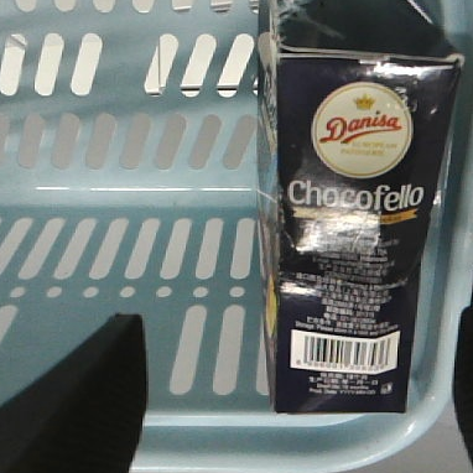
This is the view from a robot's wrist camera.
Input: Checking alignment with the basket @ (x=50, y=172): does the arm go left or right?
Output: Left.
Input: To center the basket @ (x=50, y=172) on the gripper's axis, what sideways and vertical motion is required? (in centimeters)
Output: Left 12.9 centimeters; down 3.2 centimeters.
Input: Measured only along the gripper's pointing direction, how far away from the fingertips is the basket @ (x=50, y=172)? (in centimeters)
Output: Approximately 21.1 centimeters.
